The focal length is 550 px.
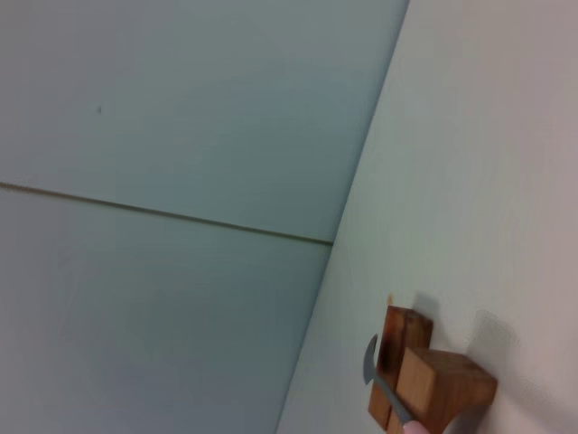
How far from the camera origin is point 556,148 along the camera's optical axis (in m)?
0.218

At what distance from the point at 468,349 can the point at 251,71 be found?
0.936ft

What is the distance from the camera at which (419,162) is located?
1.134 feet

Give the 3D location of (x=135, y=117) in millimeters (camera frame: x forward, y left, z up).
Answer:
(439, 128, 81)

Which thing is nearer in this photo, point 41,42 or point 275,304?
point 41,42

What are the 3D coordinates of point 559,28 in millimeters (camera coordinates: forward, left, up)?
(232, -111, 80)

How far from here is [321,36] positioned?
44.3cm

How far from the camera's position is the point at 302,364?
515 millimetres

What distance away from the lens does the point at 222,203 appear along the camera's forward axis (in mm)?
471

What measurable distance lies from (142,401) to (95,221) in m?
0.182

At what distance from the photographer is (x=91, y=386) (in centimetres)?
50.4

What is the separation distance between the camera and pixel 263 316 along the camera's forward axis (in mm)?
508

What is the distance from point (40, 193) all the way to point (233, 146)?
0.159 meters

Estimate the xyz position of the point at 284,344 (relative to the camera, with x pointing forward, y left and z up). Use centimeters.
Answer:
(52.1, 1.1, -12.0)

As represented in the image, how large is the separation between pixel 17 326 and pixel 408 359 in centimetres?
37.2

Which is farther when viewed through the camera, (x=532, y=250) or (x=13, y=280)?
(x=13, y=280)

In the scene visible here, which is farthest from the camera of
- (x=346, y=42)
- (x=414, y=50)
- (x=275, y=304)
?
(x=275, y=304)

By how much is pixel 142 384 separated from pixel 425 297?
1.049 feet

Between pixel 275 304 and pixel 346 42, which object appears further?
pixel 275 304

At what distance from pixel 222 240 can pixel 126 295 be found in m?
0.096

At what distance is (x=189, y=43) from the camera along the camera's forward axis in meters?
0.429

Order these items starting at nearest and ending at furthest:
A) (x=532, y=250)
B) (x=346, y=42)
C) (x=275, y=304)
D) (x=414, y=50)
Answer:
(x=532, y=250)
(x=414, y=50)
(x=346, y=42)
(x=275, y=304)

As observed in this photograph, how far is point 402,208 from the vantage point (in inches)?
14.13
